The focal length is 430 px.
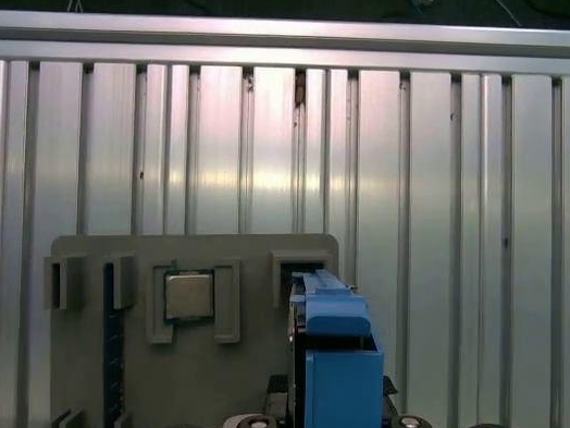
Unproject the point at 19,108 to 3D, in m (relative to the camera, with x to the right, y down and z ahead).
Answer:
(-0.198, -0.079, 0.329)

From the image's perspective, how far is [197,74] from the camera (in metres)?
0.337

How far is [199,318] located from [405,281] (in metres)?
0.154

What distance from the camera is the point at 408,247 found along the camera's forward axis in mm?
323

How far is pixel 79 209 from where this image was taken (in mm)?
326

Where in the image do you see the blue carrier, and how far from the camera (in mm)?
(336, 376), 113 mm

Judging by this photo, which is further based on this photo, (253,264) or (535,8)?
(535,8)

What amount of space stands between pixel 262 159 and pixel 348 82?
0.090m

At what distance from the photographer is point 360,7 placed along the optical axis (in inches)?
46.64

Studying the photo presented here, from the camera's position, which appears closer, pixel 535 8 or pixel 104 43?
pixel 104 43

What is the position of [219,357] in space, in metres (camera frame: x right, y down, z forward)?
(-0.047, 0.103, 0.309)

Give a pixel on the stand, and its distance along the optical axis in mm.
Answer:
(95, 398), 307 mm

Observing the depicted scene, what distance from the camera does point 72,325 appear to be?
1.019 feet

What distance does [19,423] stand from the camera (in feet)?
1.031

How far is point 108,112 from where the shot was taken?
32.9 centimetres

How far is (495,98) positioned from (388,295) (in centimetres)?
17.3

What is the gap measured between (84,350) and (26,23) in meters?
0.247

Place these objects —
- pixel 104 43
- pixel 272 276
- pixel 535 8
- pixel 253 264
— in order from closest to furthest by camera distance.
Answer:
pixel 272 276 < pixel 253 264 < pixel 104 43 < pixel 535 8

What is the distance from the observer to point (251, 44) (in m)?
0.335
